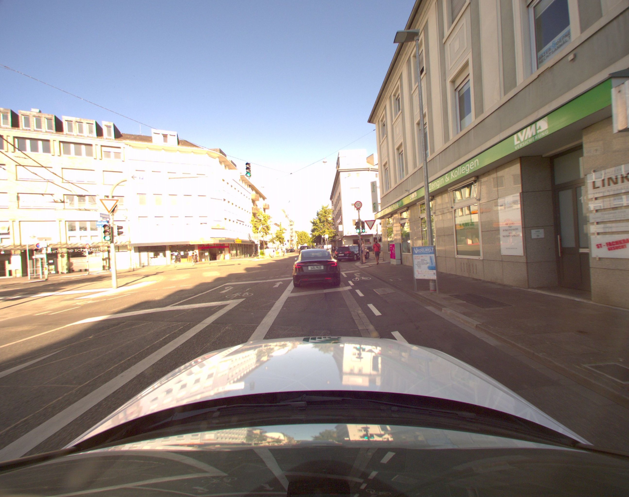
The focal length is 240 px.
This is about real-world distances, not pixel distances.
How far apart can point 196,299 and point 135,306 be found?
1627 millimetres

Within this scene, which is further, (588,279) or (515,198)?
(515,198)

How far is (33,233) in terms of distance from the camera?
89.0 feet

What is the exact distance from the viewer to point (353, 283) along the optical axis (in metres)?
9.48

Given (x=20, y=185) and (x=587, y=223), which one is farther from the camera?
(x=20, y=185)

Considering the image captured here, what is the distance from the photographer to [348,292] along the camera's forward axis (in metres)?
7.65

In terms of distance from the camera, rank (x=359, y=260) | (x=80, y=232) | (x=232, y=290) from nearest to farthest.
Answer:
(x=232, y=290), (x=359, y=260), (x=80, y=232)

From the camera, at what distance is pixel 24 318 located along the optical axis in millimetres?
6912

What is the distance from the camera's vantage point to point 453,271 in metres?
9.05

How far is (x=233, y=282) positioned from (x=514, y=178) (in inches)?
434

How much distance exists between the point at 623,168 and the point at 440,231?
5.92 m

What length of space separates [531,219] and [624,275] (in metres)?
2.21

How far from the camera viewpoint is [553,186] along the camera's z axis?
5.78 m

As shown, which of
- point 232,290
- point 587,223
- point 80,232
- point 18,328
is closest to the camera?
point 587,223

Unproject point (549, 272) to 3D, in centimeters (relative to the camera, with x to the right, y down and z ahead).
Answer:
(572, 61, 585)

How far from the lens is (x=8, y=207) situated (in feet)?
86.3

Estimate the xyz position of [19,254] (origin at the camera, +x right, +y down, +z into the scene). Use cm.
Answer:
(-3377, 85, 2655)

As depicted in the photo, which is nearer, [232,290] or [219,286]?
[232,290]

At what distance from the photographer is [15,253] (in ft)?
86.6

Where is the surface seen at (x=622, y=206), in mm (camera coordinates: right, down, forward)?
(5070, -670, 3928)

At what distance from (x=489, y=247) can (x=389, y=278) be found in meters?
3.42

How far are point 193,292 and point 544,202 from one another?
11472 mm

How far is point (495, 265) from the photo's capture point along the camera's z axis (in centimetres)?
685
